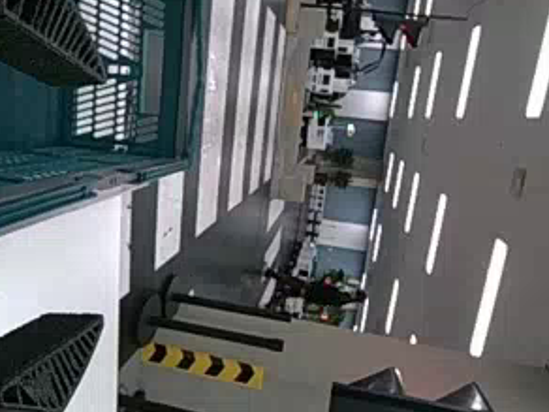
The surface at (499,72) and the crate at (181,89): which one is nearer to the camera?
crate at (181,89)

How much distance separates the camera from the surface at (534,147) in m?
3.60

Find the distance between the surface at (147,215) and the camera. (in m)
2.39

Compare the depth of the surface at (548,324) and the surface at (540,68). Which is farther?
surface at (540,68)

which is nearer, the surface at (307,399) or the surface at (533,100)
surface at (307,399)

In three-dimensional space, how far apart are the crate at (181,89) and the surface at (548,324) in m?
3.43

